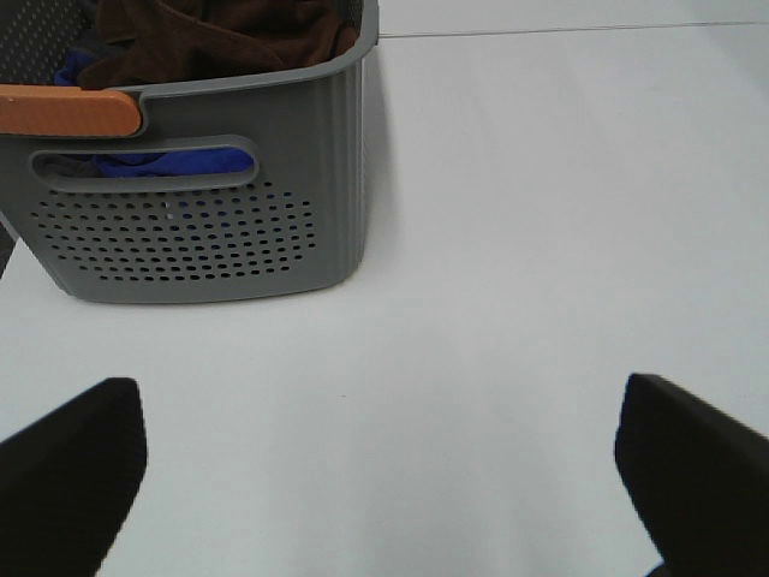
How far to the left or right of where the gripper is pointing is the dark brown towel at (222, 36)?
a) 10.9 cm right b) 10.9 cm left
b) 10.9 cm left
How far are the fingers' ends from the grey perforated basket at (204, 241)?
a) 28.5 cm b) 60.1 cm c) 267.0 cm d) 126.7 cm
a) 28.5 cm
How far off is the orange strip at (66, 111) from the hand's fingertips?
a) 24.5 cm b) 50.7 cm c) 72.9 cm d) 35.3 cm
a) 24.5 cm
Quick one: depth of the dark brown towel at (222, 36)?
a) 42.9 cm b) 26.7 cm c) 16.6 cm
a) 42.9 cm
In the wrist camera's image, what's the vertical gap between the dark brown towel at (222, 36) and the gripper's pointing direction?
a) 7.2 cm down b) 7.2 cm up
b) 7.2 cm up
